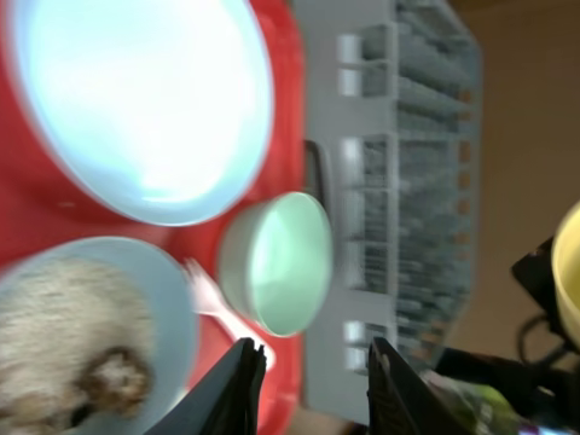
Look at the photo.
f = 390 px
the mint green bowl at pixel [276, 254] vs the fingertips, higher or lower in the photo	higher
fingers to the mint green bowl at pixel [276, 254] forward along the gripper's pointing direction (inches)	9.7
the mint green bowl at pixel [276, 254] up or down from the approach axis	down
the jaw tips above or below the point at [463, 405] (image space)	above
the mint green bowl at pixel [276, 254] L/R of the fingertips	left
